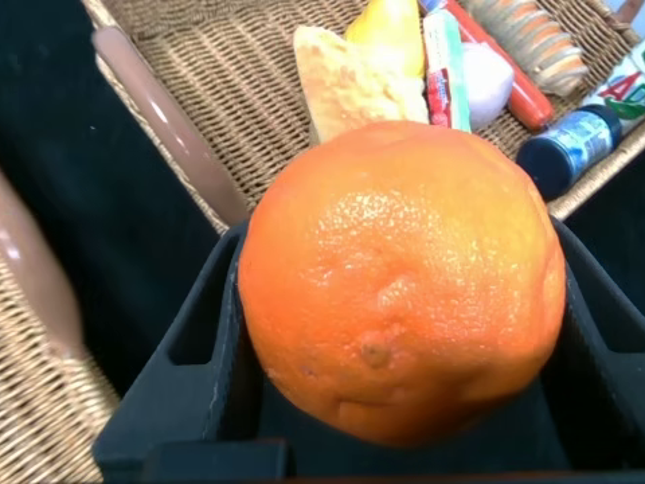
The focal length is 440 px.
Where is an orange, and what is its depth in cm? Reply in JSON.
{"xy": [402, 264], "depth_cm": 7.0}
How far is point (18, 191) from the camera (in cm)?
25.3
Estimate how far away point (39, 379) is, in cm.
21.4
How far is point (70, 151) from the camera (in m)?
0.27
